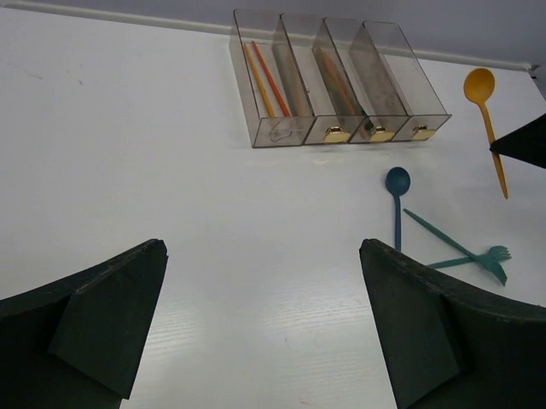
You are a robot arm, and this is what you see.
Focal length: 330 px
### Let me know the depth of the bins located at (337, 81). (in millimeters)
566 mm

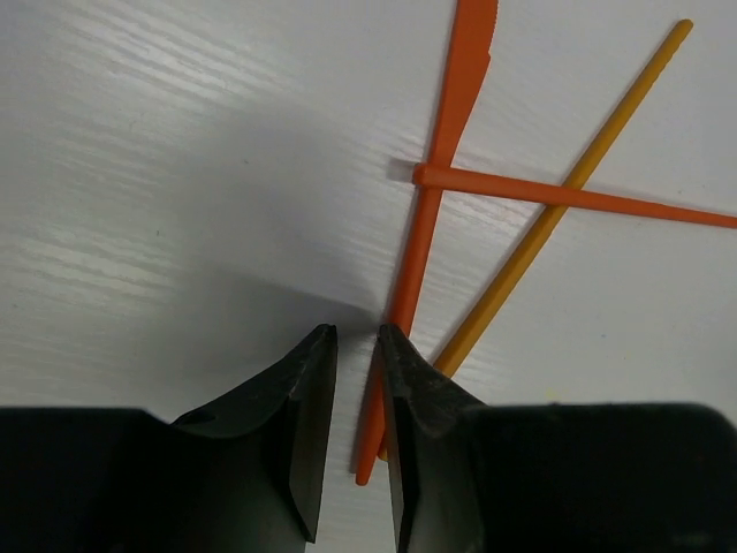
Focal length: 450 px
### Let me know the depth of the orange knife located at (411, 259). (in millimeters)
151 mm

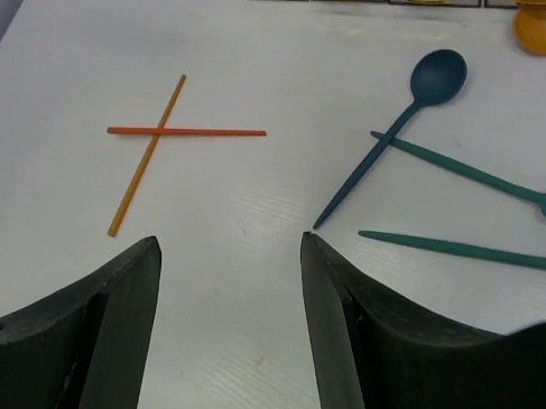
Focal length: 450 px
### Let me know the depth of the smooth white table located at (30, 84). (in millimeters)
578 mm

